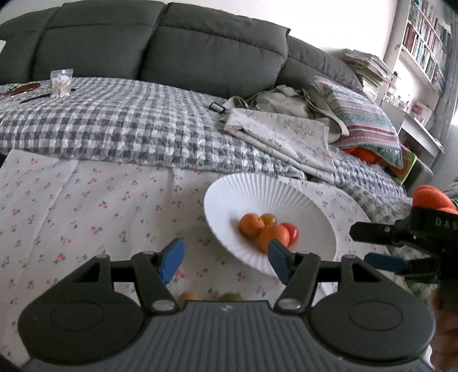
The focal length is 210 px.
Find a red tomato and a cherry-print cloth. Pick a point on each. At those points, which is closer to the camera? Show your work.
Red tomato: at (292, 232), depth ≈ 29.9 cm
Cherry-print cloth: at (86, 206), depth ≈ 27.0 cm
Depths: 27.0 < 29.9
Answer: cherry-print cloth
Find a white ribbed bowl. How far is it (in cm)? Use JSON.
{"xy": [312, 217], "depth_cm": 35.1}
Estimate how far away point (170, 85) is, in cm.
76.6
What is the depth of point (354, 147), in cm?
70.1
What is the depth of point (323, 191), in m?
0.459
